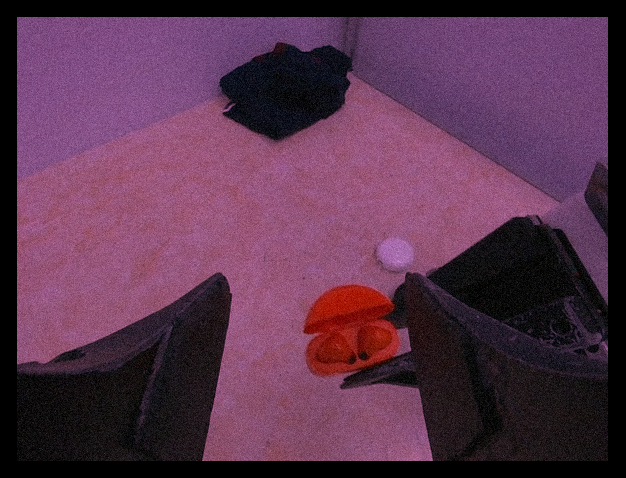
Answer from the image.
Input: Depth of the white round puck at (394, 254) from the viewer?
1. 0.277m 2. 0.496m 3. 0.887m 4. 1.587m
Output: 2
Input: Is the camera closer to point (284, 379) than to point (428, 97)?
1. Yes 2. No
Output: 1
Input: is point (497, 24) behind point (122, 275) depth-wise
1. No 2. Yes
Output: 2
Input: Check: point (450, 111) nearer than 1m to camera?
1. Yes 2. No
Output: 1
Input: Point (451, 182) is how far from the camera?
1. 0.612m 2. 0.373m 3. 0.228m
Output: 1
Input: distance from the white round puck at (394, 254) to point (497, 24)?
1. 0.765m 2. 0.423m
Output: 2
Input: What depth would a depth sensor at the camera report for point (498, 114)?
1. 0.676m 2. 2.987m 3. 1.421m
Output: 1
